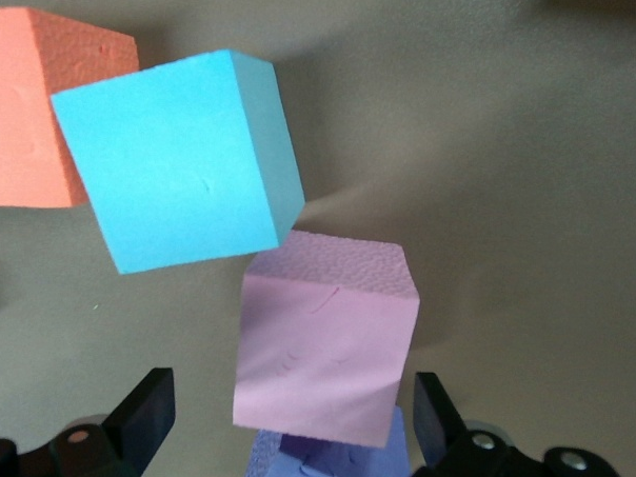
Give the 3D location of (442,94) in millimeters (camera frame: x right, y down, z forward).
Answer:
(52, -60, 169)

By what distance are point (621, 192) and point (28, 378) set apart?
0.322 metres

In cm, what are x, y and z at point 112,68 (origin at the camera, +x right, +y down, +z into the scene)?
(-8.0, -6.6, 15.8)

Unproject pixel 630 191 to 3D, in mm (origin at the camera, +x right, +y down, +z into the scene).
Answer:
(136, -21, 175)

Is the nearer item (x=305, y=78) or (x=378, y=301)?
(x=378, y=301)

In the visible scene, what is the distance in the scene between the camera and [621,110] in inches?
6.50

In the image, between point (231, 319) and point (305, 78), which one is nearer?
point (305, 78)

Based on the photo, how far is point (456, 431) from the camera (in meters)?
0.113

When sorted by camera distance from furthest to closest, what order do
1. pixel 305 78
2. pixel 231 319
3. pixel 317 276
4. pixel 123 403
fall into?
pixel 231 319 → pixel 305 78 → pixel 317 276 → pixel 123 403

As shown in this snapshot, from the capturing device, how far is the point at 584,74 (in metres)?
0.162

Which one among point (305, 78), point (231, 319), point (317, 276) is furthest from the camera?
point (231, 319)

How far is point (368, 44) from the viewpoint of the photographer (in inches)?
6.52

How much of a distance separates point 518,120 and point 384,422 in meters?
0.133

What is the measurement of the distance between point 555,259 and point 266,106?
14.6 cm

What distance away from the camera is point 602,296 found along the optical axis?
19.0cm

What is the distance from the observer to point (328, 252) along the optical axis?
0.171 metres

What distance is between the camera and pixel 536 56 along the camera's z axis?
0.162 metres

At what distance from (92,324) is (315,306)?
5.81 inches

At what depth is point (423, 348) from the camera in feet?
0.680

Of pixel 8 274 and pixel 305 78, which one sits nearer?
pixel 305 78

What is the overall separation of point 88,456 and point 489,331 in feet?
0.572

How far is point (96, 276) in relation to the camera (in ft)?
0.691

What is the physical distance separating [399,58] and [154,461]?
0.860 ft
